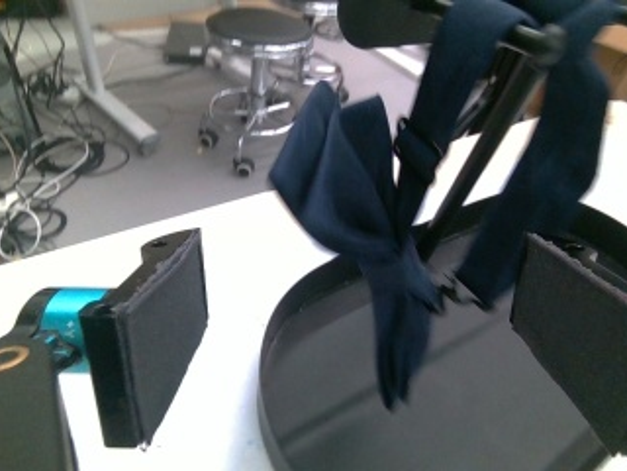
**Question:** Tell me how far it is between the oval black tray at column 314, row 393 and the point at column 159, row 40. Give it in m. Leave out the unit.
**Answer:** 2.327

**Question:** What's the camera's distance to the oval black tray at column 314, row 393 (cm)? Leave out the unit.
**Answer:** 21.7

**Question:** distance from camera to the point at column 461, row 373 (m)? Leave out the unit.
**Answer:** 0.236

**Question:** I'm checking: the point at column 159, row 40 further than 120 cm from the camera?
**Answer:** yes

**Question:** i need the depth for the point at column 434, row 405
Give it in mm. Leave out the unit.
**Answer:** 221

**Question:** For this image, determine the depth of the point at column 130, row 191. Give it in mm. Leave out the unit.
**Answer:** 1268

